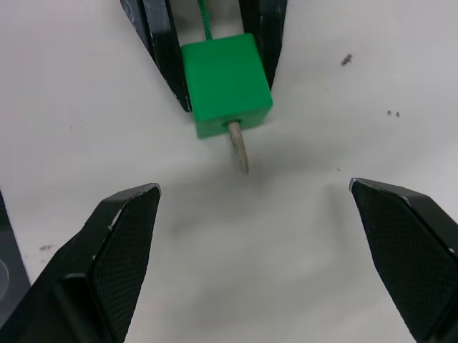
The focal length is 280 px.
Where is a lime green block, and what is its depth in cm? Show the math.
Location: (227, 87)
Edges: (219, 39), (235, 120)
Size in pixels = sqrt((235 - 219)^2 + (120 - 39)^2) = 83 px
True size: about 3.1 cm
Depth = focal length * true size / size in pixels = 280 * 3.1 / 83 = 10.5 cm
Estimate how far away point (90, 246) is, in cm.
6.0
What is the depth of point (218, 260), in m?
0.116
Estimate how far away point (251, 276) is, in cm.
11.7
